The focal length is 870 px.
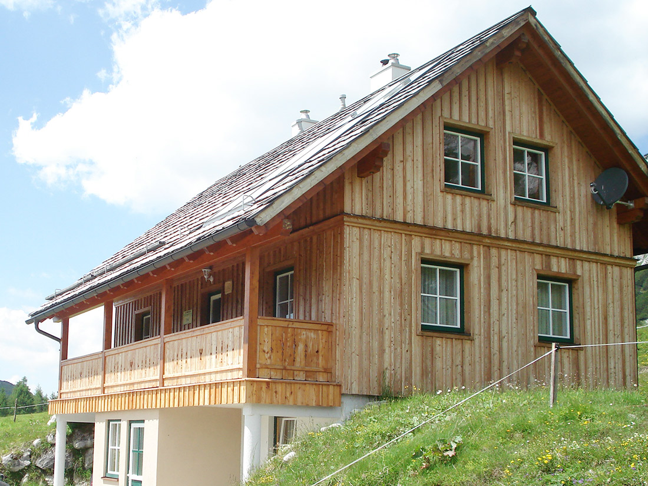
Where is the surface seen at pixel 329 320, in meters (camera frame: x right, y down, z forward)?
(0.10, 1.33, 14.95)

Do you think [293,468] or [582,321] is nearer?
[293,468]

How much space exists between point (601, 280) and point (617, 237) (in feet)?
3.70

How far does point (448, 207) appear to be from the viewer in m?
16.2

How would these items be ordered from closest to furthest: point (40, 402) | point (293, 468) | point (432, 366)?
point (293, 468) < point (432, 366) < point (40, 402)

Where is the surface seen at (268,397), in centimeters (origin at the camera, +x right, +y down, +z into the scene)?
(-88, 246, 1380)

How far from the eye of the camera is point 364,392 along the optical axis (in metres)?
14.6

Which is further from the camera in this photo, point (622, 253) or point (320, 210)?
point (622, 253)

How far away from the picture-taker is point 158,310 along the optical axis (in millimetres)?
22297

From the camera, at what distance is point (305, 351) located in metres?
14.4

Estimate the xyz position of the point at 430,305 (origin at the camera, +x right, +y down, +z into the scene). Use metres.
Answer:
(1.93, 1.14, 15.83)

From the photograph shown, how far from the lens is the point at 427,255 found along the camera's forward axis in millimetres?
15781

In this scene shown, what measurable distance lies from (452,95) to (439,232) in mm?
2801

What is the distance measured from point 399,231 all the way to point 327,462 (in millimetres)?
4852

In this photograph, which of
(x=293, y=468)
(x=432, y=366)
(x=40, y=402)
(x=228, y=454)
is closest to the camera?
(x=293, y=468)

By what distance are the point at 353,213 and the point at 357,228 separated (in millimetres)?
267

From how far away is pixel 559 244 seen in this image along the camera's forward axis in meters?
17.5

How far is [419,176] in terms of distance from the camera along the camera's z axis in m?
16.0

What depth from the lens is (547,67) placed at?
17391 mm

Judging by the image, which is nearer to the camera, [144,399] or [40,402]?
[144,399]

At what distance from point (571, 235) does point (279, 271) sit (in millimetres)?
5981

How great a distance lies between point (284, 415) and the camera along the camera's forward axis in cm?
1399

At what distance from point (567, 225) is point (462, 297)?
3171mm
